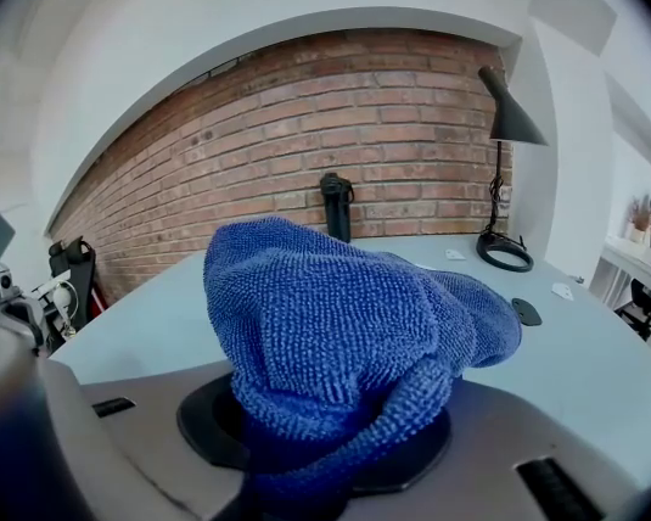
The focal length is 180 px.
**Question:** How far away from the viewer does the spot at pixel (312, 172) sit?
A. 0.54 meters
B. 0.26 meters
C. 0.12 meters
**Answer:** A

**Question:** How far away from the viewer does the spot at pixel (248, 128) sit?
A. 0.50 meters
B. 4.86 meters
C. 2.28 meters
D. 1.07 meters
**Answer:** A

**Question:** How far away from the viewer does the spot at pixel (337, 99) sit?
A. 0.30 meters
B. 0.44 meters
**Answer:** B

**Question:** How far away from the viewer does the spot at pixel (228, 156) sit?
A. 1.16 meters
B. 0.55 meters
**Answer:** B

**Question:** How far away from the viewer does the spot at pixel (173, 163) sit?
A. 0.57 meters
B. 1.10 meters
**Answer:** A

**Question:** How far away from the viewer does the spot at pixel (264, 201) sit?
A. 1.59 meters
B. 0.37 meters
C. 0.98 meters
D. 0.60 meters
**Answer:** D

